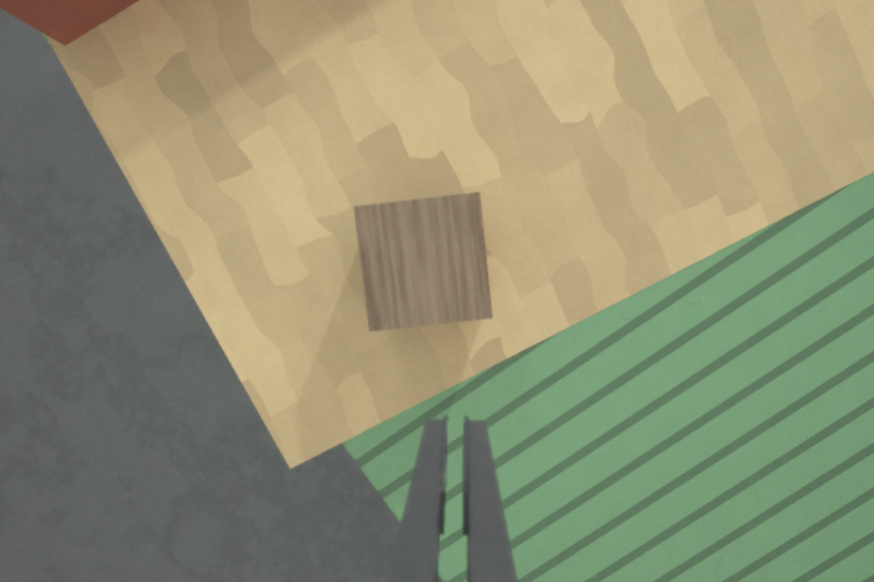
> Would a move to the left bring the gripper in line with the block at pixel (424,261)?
yes
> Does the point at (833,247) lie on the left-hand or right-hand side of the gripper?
right
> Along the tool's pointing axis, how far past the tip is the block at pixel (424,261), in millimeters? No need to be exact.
83 mm
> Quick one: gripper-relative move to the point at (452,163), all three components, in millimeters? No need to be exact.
left by 3 mm, up by 22 mm and forward by 136 mm
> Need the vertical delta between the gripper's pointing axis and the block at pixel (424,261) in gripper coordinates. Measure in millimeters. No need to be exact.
up by 3 mm
